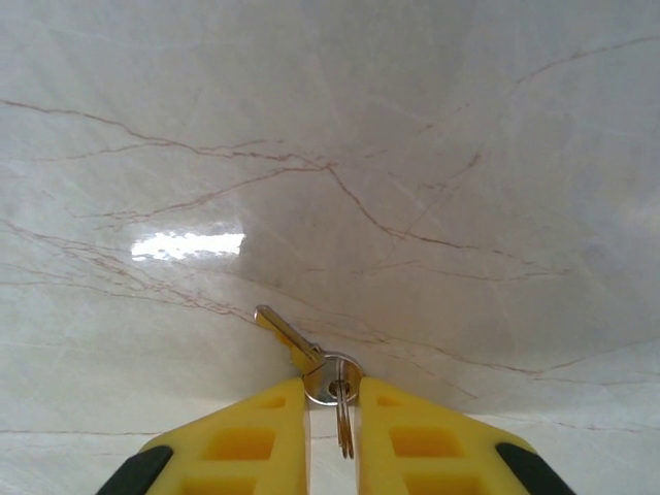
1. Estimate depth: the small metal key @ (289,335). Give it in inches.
3.4 in.
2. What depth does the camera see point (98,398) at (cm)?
It's 10.1 cm away.
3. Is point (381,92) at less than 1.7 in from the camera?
No.
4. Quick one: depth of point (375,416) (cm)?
Close to 7.2 cm.
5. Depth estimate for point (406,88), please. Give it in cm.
Looks like 6.2 cm.
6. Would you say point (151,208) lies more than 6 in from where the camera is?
No.
